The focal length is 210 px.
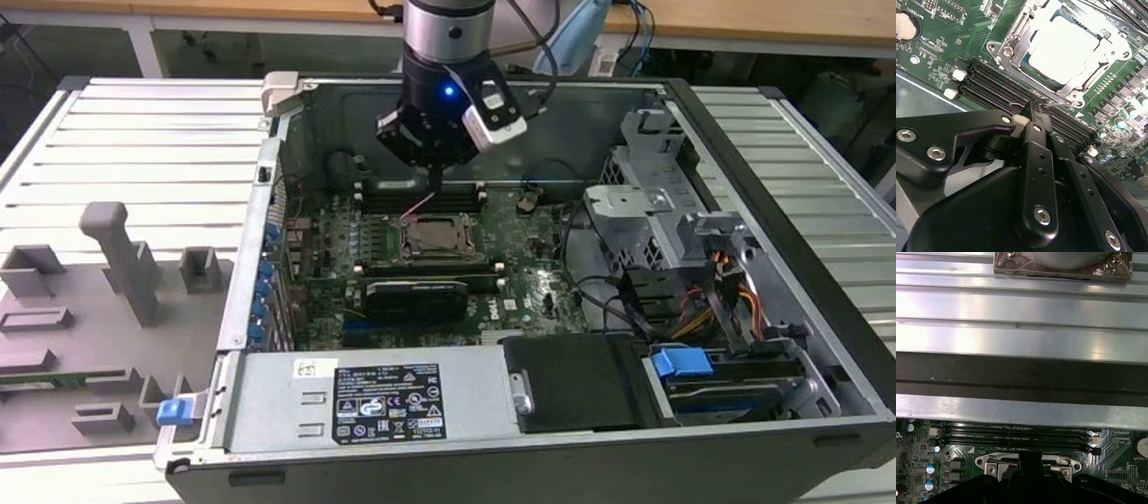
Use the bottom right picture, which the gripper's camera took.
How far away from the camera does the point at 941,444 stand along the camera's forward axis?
0.638 feet

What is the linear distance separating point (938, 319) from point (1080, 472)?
0.740ft

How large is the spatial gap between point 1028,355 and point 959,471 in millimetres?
141

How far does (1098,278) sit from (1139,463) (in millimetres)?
205

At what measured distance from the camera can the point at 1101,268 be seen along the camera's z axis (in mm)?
240

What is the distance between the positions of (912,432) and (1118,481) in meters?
0.207

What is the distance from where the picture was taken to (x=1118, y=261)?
24.2cm

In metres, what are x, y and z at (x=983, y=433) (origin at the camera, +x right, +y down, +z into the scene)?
(-0.037, 0.054, 0.200)

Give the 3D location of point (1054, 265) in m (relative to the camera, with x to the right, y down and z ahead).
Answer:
(0.036, -0.127, 0.236)

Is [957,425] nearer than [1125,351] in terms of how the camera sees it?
Yes

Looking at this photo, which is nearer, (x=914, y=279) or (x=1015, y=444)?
(x=1015, y=444)

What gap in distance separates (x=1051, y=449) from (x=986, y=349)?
0.130 meters

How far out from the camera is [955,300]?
242 millimetres

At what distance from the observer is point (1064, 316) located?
0.806 ft

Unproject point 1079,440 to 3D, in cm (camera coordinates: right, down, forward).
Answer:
(5.5, 6.1, 20.1)

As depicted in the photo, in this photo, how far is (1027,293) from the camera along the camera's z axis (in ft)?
0.804

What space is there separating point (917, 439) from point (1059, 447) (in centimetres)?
13.9

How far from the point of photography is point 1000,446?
0.200m

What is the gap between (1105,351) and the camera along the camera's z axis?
0.244 meters

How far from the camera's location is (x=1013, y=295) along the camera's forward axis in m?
0.244

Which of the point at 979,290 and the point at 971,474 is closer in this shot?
the point at 971,474
